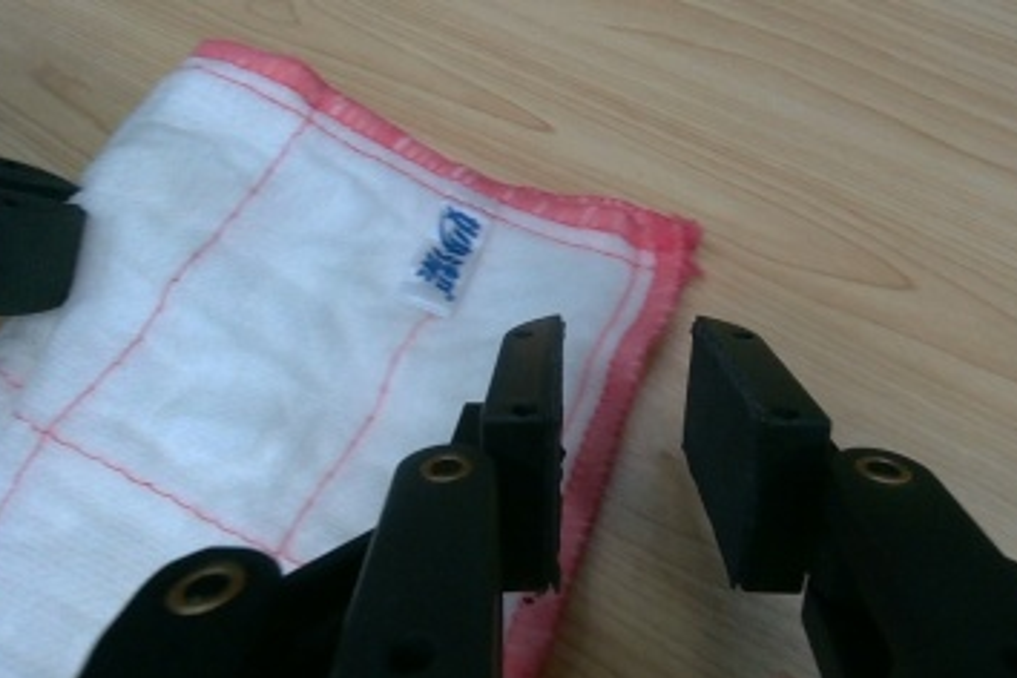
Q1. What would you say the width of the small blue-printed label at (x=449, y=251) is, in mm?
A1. 12 mm.

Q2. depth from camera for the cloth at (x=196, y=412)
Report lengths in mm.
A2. 123 mm.

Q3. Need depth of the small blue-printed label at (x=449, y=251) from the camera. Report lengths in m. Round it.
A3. 0.14 m.

